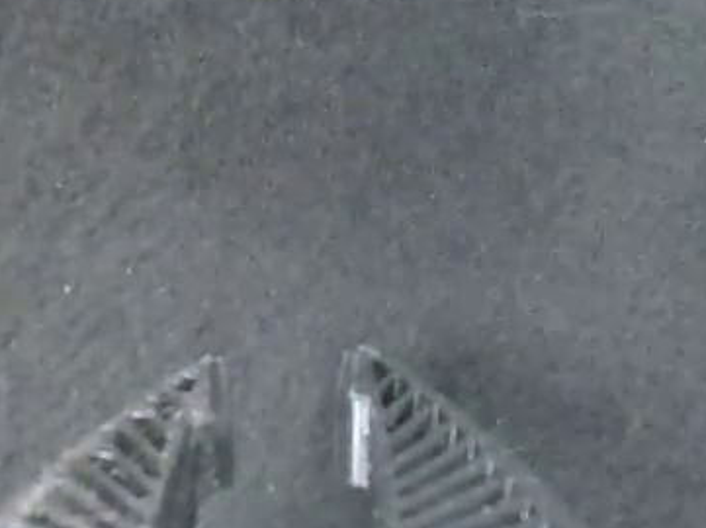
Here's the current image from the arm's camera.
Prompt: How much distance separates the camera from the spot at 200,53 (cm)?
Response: approximately 15.3 cm

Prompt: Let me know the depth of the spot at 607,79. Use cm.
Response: approximately 16.2 cm

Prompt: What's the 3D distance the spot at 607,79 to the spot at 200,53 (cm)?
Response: approximately 7.2 cm

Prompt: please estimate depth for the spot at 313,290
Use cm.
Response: approximately 15.1 cm

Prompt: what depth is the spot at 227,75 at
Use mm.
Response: approximately 153 mm

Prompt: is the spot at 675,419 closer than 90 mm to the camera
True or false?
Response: false

